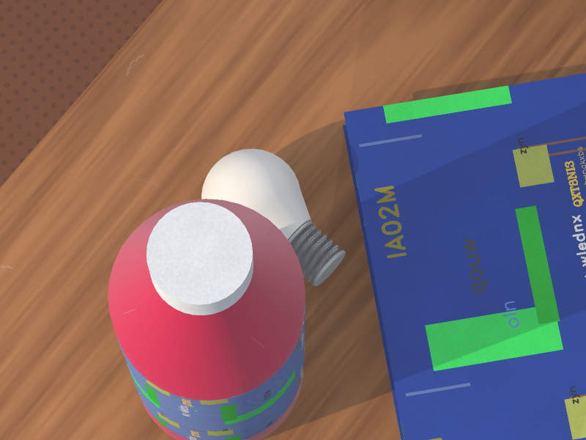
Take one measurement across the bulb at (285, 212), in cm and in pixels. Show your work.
Real size ~ 5.5 cm
Edge pixels: (218, 161), (343, 257)
Apparent size = sqrt((343 - 218)**2 + (257 - 161)**2) = 158 px
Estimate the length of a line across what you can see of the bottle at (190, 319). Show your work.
Real size ~ 5.8 cm
Edge pixels: (111, 319), (304, 319)
Apparent size = 304 - 111 = 193 px
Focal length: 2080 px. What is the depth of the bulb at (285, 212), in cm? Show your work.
Distance from the camera = focal length * real size / apparent size = 2080 * 5.5 / 158 = 72.4 cm
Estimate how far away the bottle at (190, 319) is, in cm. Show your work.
Distance from the camera = focal length * real size / apparent size = 2080 * 5.8 / 193 = 62.5 cm
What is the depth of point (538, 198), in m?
0.74
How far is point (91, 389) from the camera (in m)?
0.73
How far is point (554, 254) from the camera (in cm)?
73.1
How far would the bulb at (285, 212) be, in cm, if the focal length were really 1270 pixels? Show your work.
Distance from the camera = focal length * real size / apparent size = 1270 * 5.5 / 158 = 44.2 cm
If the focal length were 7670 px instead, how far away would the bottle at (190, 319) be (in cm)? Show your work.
Distance from the camera = focal length * real size / apparent size = 7670 * 5.8 / 193 = 230.5 cm
